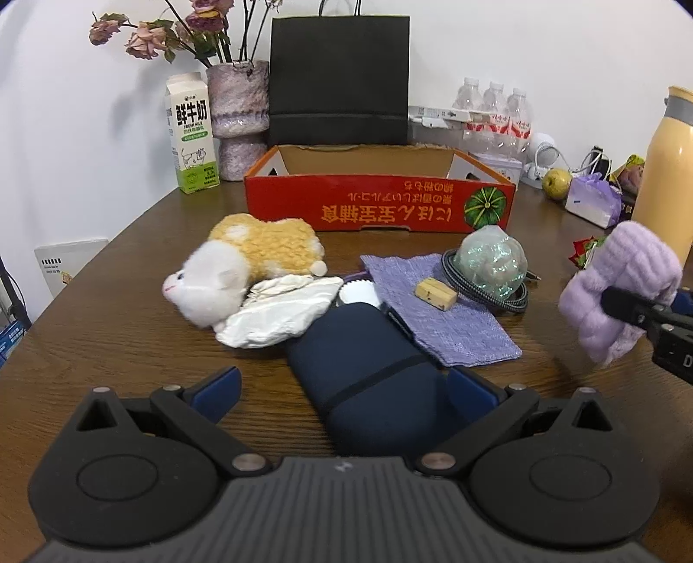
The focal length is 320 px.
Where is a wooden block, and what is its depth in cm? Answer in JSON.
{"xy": [434, 292], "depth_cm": 25.3}
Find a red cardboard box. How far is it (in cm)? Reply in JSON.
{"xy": [338, 188], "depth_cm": 34.3}
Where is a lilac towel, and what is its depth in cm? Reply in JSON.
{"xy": [465, 335], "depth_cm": 22.6}
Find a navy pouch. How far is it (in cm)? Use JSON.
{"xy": [379, 396], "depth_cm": 15.4}
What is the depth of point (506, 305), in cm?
23.5
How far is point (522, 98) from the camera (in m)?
0.554
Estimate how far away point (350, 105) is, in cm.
51.6
